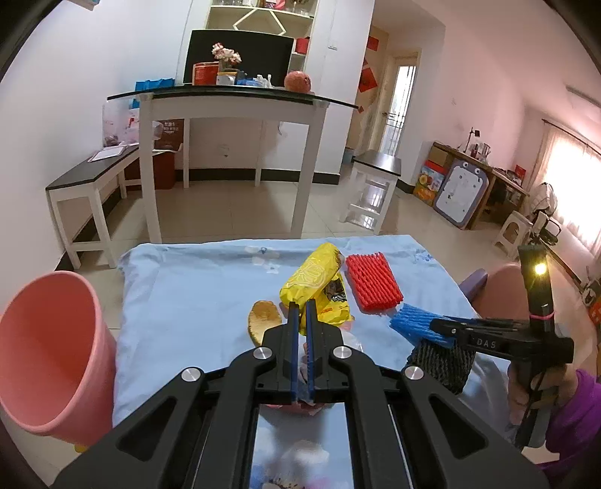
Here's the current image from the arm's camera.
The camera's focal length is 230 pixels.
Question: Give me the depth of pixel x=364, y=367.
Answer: Approx. 0.07 meters

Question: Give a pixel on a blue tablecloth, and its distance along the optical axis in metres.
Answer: x=195, y=297, 0.26 meters

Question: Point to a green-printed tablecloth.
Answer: No green-printed tablecloth visible

